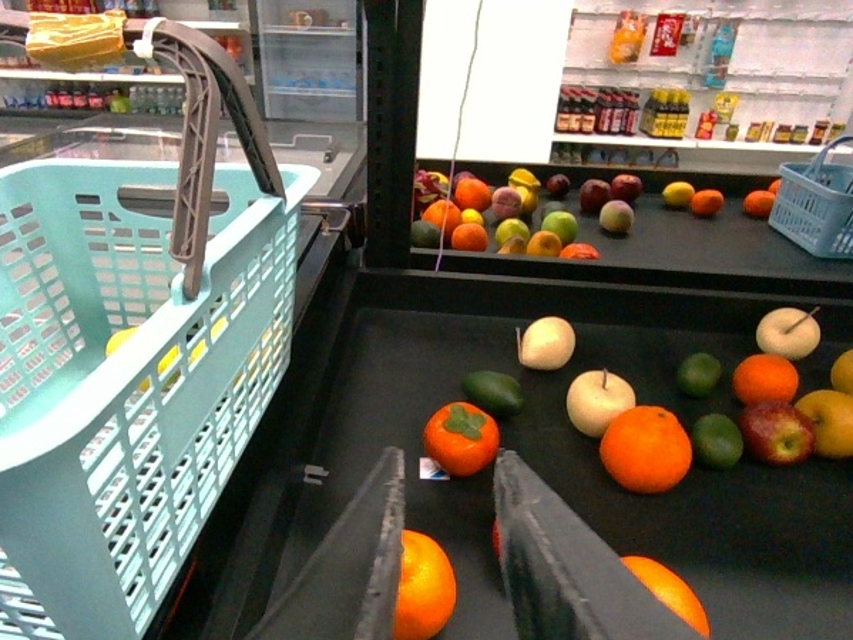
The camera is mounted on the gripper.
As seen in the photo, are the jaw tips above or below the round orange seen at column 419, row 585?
above
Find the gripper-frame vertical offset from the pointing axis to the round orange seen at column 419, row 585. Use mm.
down 333 mm
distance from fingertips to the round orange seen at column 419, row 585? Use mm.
about 404 mm
